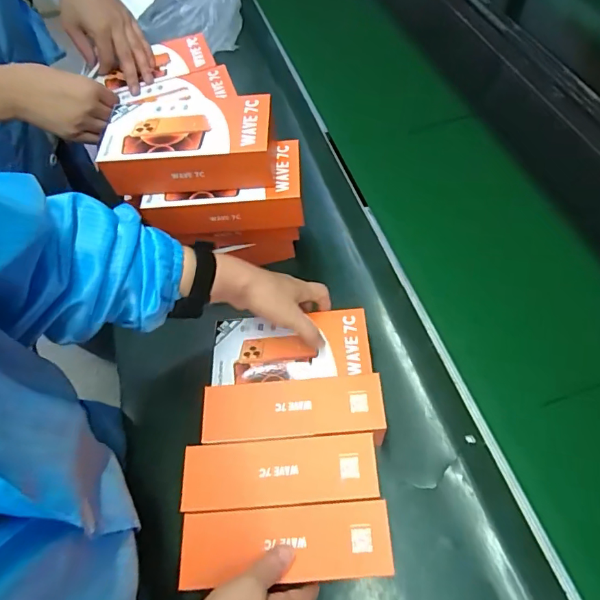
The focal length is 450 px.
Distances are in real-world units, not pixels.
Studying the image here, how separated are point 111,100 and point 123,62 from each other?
0.09m

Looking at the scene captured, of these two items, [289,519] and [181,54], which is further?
[181,54]

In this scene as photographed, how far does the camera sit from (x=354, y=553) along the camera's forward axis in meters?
0.40

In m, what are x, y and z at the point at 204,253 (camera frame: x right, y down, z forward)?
(-0.092, -0.050, 0.434)

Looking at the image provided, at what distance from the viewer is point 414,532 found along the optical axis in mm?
490

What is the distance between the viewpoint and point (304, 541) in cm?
41.0

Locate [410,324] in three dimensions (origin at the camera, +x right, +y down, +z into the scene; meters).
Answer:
(0.144, 0.025, 0.583)

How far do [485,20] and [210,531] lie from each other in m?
1.12

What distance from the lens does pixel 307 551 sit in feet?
1.33

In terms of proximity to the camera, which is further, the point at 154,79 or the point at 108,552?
the point at 154,79

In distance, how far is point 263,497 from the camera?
0.43 metres

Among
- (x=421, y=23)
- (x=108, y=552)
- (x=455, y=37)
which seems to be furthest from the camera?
(x=421, y=23)

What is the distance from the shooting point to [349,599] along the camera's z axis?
468 mm

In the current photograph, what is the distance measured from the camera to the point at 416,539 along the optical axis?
487 millimetres

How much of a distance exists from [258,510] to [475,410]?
27.5 cm

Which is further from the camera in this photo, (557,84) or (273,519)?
(557,84)

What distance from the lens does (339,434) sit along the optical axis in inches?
17.58

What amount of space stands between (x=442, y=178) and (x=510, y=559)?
602 mm

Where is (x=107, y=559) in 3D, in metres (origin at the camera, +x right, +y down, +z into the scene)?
(-0.117, 0.155, 0.298)

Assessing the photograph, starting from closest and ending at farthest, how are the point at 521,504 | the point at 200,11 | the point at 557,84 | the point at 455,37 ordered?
the point at 521,504 → the point at 557,84 → the point at 200,11 → the point at 455,37

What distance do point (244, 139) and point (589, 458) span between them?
0.64 metres

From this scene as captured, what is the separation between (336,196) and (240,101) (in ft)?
0.84

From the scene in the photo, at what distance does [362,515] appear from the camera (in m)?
0.41
